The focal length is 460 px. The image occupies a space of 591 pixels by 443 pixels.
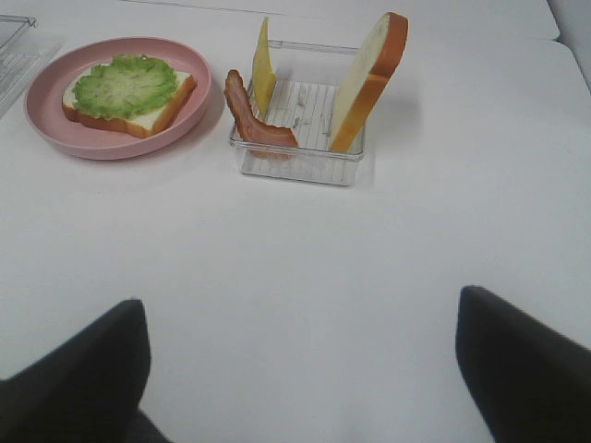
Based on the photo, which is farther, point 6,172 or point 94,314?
point 6,172

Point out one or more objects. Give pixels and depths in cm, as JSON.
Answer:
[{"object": "plate", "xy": [41, 102], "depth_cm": 52.4}]

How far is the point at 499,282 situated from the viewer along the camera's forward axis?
1.319 ft

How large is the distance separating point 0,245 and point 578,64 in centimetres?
71.3

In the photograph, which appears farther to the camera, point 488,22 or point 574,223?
point 488,22

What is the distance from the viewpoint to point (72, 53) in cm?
57.0

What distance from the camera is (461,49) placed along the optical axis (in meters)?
0.638

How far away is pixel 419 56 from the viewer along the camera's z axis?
0.627 metres

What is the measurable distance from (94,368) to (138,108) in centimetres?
45.7

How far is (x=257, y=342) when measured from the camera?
36.5 cm

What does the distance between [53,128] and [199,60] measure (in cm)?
18.4

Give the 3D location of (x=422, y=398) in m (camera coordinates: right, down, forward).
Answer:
(0.092, 0.141, 0.338)

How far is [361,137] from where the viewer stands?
0.471m

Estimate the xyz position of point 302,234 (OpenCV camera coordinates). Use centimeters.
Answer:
(0.7, 2.8, 43.4)

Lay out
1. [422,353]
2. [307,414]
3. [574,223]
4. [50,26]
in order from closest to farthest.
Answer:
[307,414], [422,353], [574,223], [50,26]

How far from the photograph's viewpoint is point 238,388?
34.3 centimetres

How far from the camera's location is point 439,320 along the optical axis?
37.8cm

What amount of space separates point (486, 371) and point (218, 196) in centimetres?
38.1
